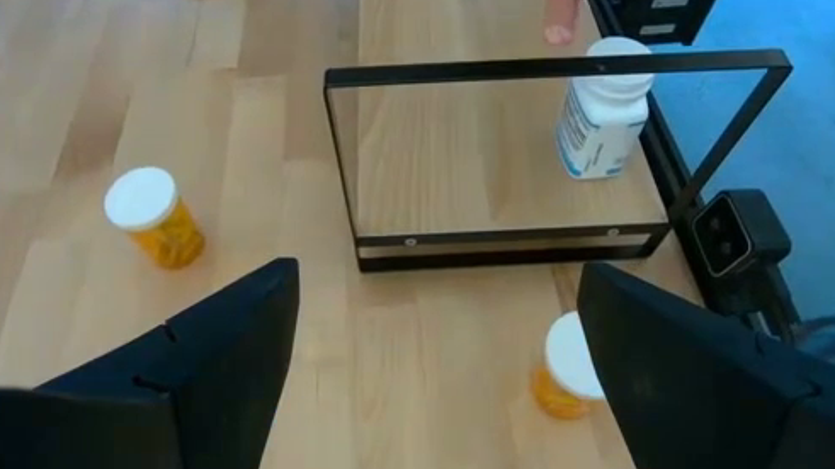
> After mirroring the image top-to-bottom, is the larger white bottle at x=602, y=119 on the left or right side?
Right.
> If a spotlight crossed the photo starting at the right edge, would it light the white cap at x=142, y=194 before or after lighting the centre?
After.
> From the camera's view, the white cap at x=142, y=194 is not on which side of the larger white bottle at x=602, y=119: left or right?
Right.
